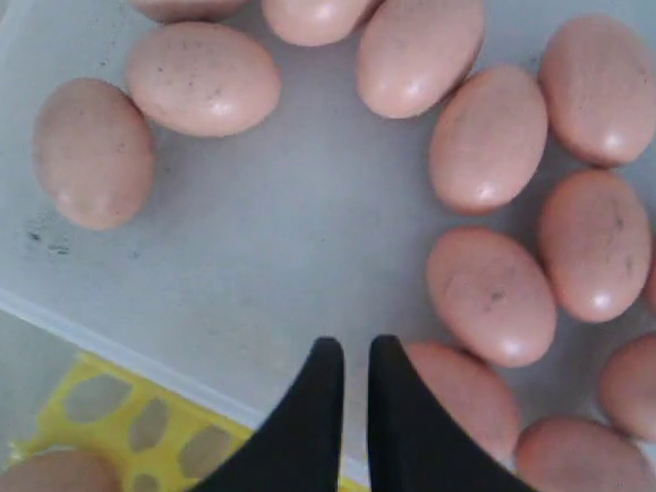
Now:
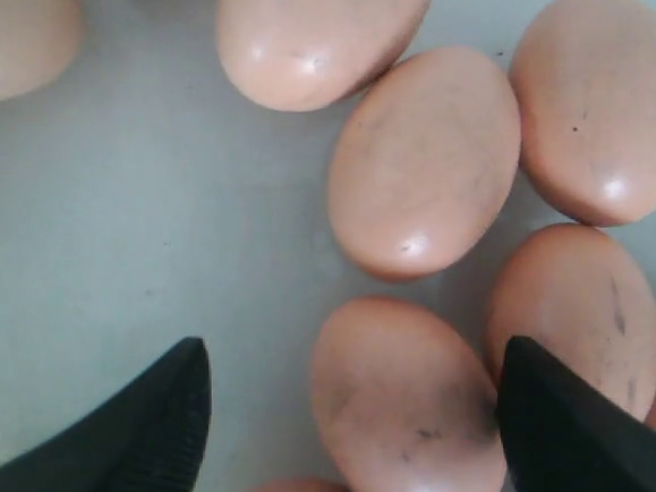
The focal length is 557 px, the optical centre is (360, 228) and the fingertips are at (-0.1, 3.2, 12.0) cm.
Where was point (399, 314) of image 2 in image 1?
[479, 234]
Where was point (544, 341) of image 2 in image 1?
[571, 241]
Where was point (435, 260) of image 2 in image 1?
[500, 196]
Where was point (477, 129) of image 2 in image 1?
[519, 114]
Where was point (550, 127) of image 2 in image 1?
[565, 107]
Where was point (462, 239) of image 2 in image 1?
[517, 181]
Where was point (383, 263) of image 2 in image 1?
[468, 203]
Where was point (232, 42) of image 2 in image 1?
[368, 82]
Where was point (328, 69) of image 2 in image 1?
[425, 90]
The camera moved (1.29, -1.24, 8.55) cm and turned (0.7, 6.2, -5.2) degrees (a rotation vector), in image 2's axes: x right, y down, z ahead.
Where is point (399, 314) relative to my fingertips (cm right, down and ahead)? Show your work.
In image 1: (479, 234)
Lens distortion: small
Corrected for the turn = (479, 234) rotated by (-0.7, -6.2, 5.2) degrees = (416, 249)
Disparity in y = 249 − 314 = -65 px
Pixels from centre = 249 − 228 = 21 px
Depth = (focal length × move down − pixels from centre × move ahead) ÷ disparity = (557 × (-1.24) − 21 × 8.55) ÷ (-65) = (-690.68 − 179.55) ÷ (-65) = -870.23 ÷ (-65) = 13.4 cm
Right of the camera = (x − centre x) × depth ÷ focal length = (399 − 360) × 13.4 ÷ 557 = 0.9 cm
Down from the camera = (y − centre y) × depth ÷ focal length = (314 − 228) × 13.4 ÷ 557 = 2.1 cm
Offset = (right, down, depth) − fingertips = (0.9, 2.1, 13.4) − (-0.1, 3.2, 12.0) = (1.0, -1.1, 1.4) cm
Between the fingers? no
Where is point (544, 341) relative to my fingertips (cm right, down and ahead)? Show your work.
In image 1: (571, 241)
Lens distortion: small
Corrected for the turn = (571, 241) rotated by (-0.7, -6.2, 5.2) degrees = (502, 263)
Disparity in y = 263 − 341 = -78 px
Pixels from centre = 263 − 228 = 35 px
Depth = (focal length × move down − pixels from centre × move ahead) ÷ disparity = (557 × (-1.24) − 35 × 8.55) ÷ (-78) = (-690.68 − 299.25) ÷ (-78) = -989.93 ÷ (-78) = 12.7 cm
Right of the camera = (x − centre x) × depth ÷ focal length = (544 − 360) × 12.7 ÷ 557 = 4.2 cm
Down from the camera = (y − centre y) × depth ÷ focal length = (341 − 228) × 12.7 ÷ 557 = 2.6 cm
Offset = (right, down, depth) − fingertips = (4.2, 2.6, 12.7) − (-0.1, 3.2, 12.0) = (4.3, -0.6, 0.7) cm
Between the fingers? maybe
